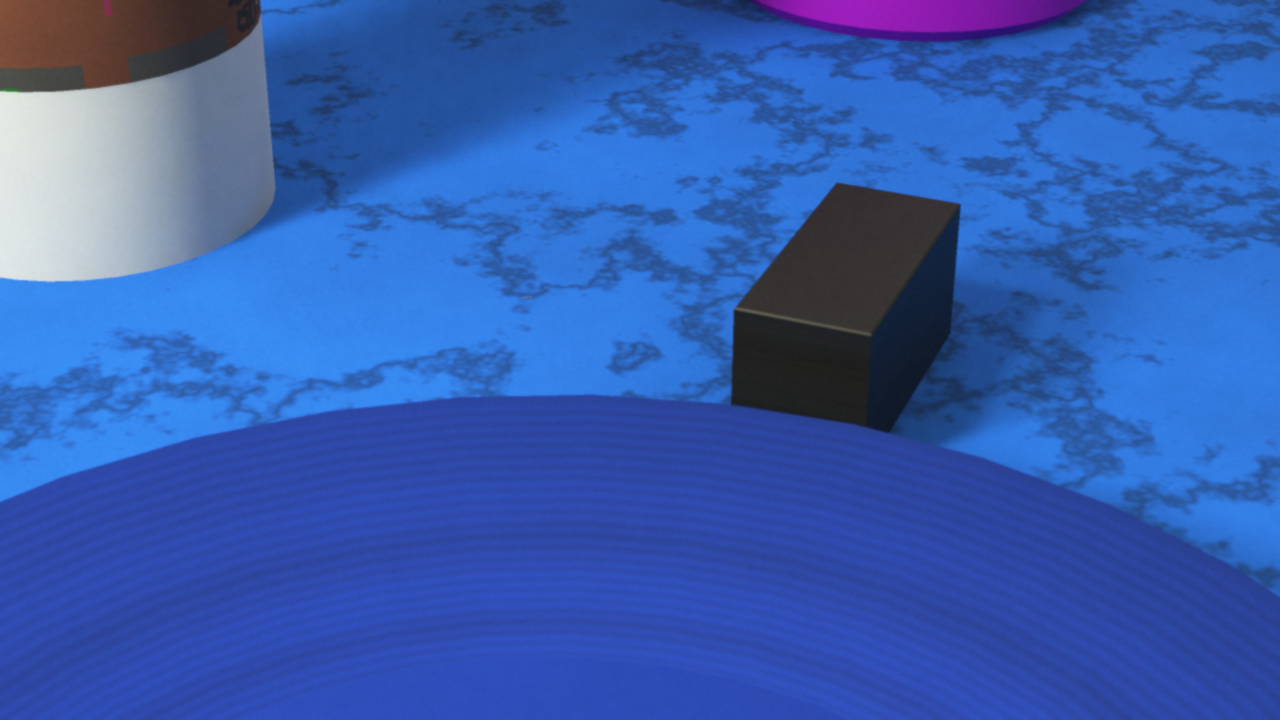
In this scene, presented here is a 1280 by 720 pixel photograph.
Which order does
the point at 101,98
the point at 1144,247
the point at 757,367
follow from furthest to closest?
1. the point at 1144,247
2. the point at 101,98
3. the point at 757,367

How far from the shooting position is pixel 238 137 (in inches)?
17.60

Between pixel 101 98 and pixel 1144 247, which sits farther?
pixel 1144 247

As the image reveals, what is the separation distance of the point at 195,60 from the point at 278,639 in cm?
14.9

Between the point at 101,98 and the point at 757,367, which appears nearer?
the point at 757,367

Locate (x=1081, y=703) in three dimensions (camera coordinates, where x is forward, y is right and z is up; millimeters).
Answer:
(305, 61, -47)

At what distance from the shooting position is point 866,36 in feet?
1.820

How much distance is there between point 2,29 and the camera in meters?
0.412

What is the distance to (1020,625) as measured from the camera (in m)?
0.319

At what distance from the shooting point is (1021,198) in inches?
18.62

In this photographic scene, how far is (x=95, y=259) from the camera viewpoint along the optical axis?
1.431 ft

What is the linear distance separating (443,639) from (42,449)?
0.317 feet

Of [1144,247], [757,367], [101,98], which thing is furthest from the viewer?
[1144,247]

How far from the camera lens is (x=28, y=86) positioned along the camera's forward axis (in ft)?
1.368

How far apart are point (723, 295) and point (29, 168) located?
13.6 centimetres

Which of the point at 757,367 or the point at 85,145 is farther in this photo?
the point at 85,145

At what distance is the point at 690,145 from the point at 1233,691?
22.7cm

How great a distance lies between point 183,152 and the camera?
435mm

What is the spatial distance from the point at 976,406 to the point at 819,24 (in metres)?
0.186

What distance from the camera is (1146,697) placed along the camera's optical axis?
0.304 metres

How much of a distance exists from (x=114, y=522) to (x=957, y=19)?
286 millimetres

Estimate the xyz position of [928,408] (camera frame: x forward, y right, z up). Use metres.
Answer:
(0.395, 0.051, -0.009)

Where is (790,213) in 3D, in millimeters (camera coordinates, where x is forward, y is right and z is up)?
(466, 32, 31)
